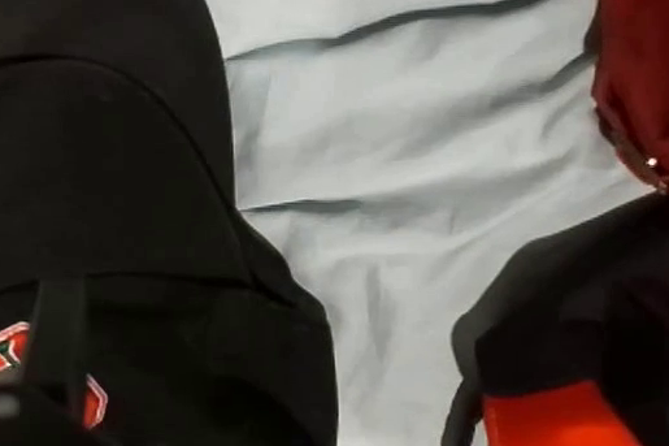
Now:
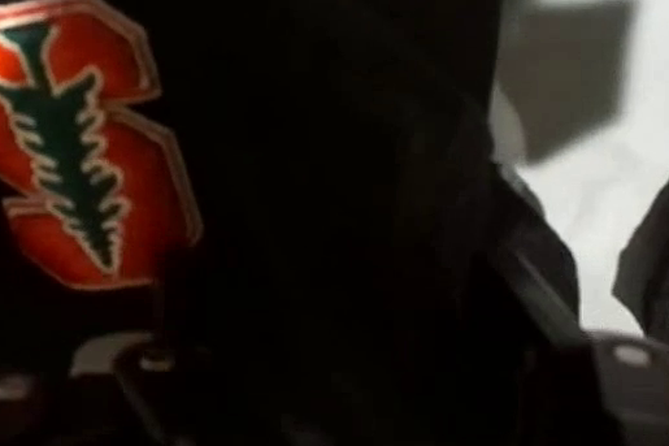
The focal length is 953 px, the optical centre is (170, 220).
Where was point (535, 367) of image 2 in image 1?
on the gripper
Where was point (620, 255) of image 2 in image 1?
out of view
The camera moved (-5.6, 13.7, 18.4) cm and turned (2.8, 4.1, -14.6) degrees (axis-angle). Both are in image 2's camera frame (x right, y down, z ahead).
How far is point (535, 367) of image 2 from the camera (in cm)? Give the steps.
Same point in image 1: it moves with the camera, so can't triangulate
Depth by eye: about 14.0 cm
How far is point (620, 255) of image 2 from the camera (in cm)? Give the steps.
Same point in image 1: out of view, so can't triangulate
Depth by eye: about 23.7 cm
